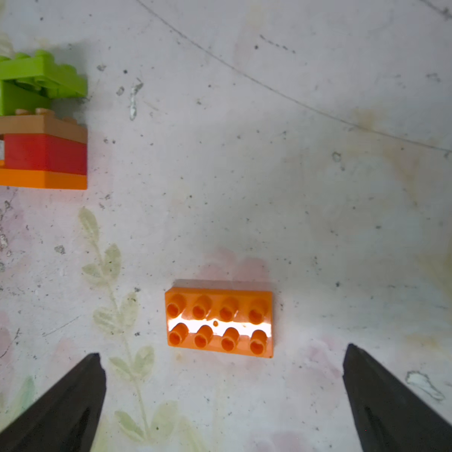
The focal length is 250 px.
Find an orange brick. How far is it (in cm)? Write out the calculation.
Pixel: (214, 321)
Edge pixels: (166, 320), (272, 324)
Apparent size = sqrt((272 - 166)**2 + (324 - 320)**2) = 106 px
True size ~ 6.2 cm
Depth = focal length * true size / apparent size = 250 * 6.2 / 106 = 14.6 cm
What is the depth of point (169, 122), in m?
0.154
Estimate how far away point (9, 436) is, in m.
0.060
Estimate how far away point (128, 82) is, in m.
0.160
